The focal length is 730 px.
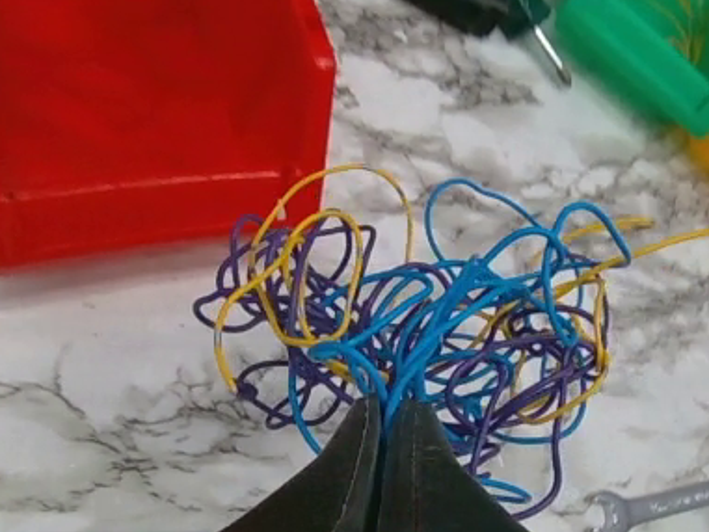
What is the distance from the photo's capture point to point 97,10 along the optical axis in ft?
1.041

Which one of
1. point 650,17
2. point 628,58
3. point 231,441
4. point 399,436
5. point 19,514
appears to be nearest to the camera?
point 399,436

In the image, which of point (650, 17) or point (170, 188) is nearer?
point (170, 188)

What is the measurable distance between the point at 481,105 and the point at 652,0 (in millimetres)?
190

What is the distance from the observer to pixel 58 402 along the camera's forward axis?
256mm

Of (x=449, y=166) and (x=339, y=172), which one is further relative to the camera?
(x=449, y=166)

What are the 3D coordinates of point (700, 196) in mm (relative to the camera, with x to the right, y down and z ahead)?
(224, -46, 456)

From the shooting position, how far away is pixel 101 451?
255 millimetres

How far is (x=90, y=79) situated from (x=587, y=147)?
268mm

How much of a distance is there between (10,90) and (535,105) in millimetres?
266

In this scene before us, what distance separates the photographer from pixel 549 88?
0.429 metres

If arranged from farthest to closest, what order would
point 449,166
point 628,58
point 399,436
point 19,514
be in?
point 628,58, point 449,166, point 19,514, point 399,436

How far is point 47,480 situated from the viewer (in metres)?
0.245

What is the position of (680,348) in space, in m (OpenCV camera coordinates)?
(0.185, 0.047, 0.396)

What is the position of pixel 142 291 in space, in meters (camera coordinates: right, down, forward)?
(-0.079, 0.010, 0.283)

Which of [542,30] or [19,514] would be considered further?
[542,30]

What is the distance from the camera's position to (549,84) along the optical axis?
431mm

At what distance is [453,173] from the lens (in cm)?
37.2

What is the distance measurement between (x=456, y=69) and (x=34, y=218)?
244 millimetres

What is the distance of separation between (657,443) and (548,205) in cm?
14.0

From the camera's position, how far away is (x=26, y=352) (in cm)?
25.9

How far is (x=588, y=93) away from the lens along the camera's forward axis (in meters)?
0.443

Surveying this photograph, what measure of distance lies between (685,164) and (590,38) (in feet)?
0.363
